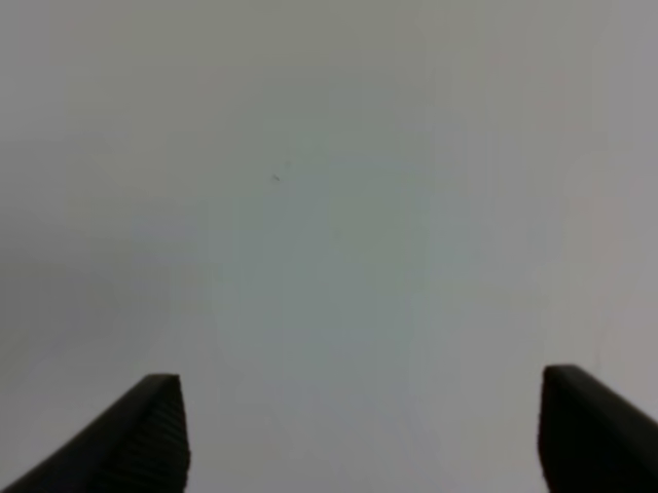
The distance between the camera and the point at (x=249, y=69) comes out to 433 millimeters.
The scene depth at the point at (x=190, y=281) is 392 millimeters.
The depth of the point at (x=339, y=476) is 353 millimeters.
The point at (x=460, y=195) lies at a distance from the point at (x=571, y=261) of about 78 millimeters.
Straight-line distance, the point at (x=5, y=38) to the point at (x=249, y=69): 179 millimeters.
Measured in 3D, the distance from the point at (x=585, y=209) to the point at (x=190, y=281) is 251 millimeters.
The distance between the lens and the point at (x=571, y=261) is 383 millimeters.
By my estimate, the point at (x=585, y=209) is 393 millimeters from the camera.
